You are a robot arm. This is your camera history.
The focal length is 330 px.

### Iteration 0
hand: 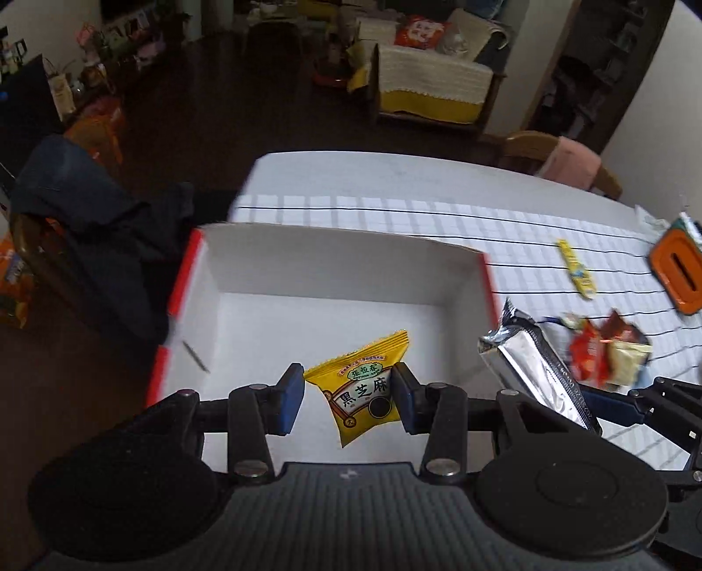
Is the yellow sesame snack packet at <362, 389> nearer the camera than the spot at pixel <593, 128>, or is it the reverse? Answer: the yellow sesame snack packet at <362, 389>
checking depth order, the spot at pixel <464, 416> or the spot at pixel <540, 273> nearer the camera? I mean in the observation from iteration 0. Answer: the spot at pixel <464, 416>
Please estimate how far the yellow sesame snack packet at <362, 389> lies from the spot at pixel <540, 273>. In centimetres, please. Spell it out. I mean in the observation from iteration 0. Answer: forty-one centimetres

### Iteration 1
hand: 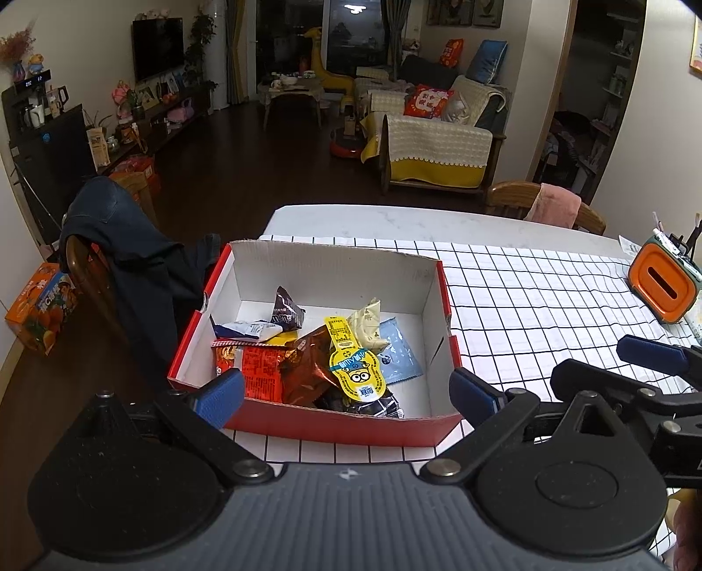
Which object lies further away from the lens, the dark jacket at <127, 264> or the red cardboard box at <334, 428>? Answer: the dark jacket
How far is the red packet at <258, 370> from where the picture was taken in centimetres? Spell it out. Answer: thirty-four centimetres
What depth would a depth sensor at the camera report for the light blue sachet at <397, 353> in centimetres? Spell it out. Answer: forty centimetres
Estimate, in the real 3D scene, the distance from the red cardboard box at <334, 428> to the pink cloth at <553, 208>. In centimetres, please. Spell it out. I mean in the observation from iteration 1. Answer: ninety centimetres
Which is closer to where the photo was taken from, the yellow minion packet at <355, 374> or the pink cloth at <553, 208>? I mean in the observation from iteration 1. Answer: the yellow minion packet
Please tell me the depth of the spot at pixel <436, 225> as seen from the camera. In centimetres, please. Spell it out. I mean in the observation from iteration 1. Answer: sixty-four centimetres
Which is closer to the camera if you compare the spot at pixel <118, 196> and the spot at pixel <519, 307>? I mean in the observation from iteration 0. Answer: the spot at pixel <519, 307>
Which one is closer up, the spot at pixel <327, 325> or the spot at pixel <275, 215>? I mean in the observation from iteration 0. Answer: the spot at pixel <327, 325>
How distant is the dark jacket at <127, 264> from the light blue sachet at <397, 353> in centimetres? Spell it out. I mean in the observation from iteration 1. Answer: sixty-six centimetres
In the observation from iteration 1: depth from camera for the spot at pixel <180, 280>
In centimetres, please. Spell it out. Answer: eighty centimetres
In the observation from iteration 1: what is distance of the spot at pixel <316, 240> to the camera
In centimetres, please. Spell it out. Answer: fifty-eight centimetres
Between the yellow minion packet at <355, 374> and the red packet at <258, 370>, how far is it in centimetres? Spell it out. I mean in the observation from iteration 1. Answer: eleven centimetres
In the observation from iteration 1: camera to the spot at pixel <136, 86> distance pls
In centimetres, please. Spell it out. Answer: two hundred twenty centimetres
